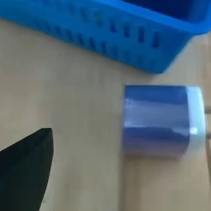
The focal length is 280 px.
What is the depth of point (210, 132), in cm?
14.3
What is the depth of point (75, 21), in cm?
13.6
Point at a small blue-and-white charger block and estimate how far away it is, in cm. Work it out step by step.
Pixel: (163, 121)
Opposite edges: (175, 157), (176, 85)
Apparent size = sqrt((176 - 175)^2 + (157 - 85)^2) = 72 px
Actual size: about 3.2 cm
Depth = focal length * actual size / apparent size = 280 * 3.2 / 72 = 12.4 cm
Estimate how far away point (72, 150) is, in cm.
13.9
